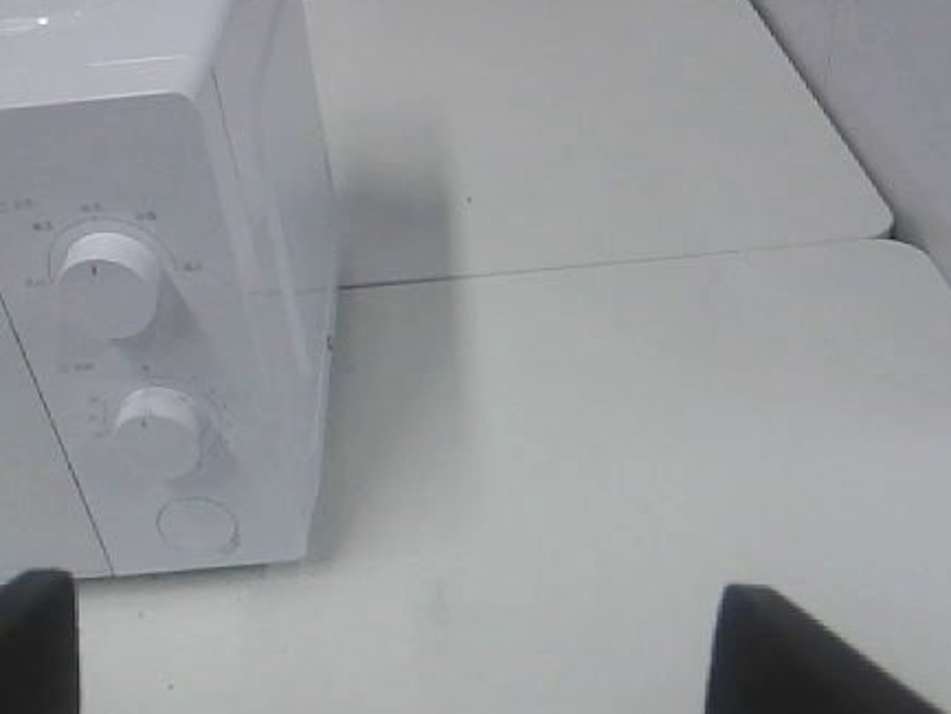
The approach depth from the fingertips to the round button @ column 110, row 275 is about 273 millimeters.
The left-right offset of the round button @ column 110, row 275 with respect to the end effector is 97 millimeters to the left.
